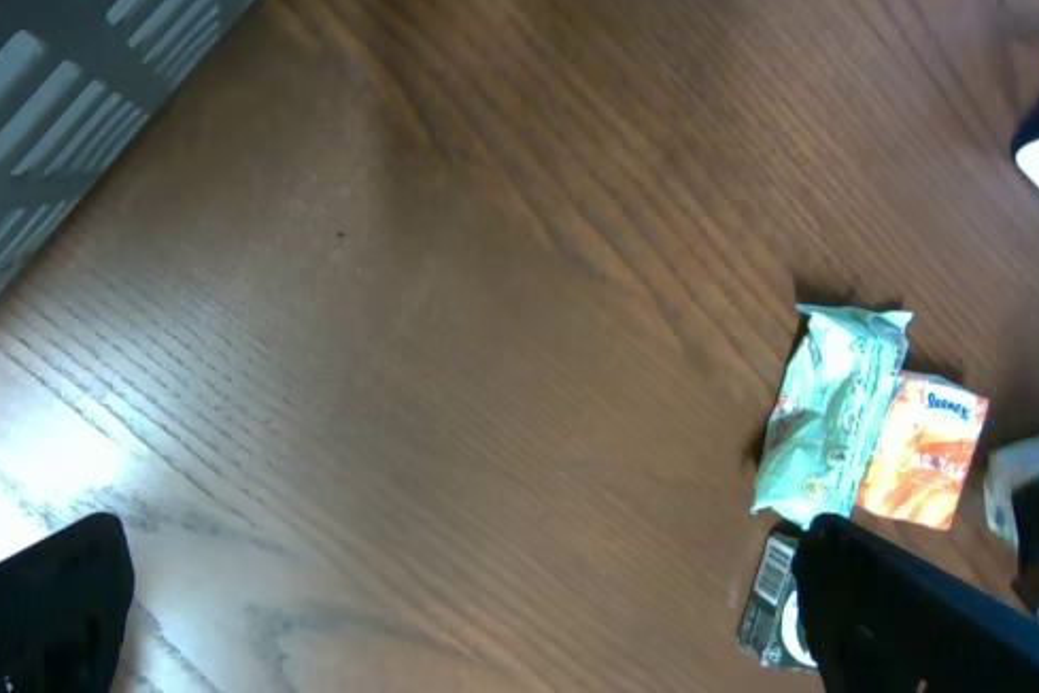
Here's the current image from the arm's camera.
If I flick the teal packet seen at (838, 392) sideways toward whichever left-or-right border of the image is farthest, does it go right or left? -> Left.
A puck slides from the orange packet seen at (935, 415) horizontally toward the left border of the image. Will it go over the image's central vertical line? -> Yes.
